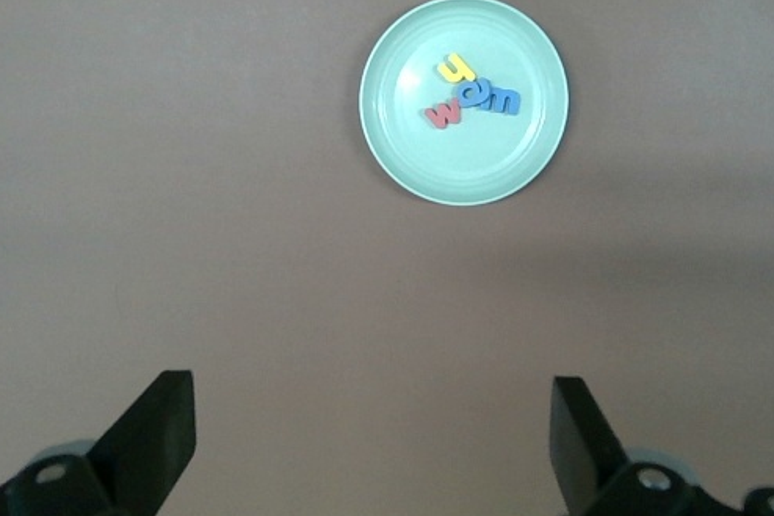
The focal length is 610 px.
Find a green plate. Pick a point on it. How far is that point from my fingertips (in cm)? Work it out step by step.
Where the fingertips would meet: at (374, 405), depth: about 16.4 cm
Green plate: at (467, 162), depth: about 60.8 cm
Ahead = object depth - fingertip depth = 60.8 - 16.4 = 44.4 cm
Right of the fingertips: about 6.6 cm
Down from the fingertips: about -7.6 cm
Total distance = sqrt(ahead^2 + right^2 + down^2) = sqrt(44.4^2 + 6.6^2 + (-7.6)^2) = 45.5 cm
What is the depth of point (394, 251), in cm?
62.9
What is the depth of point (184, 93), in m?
0.62
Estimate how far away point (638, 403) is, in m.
0.64
